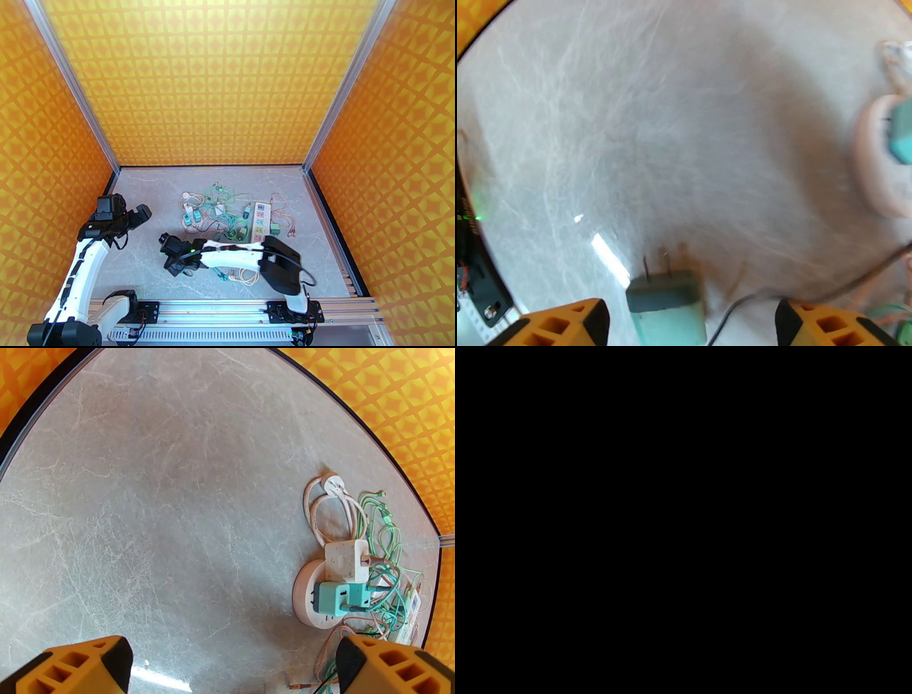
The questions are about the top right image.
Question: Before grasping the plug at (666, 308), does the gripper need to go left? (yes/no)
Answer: Yes

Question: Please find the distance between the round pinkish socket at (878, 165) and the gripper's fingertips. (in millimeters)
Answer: 142 millimeters

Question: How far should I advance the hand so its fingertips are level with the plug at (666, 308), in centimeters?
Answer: 2.3 centimeters

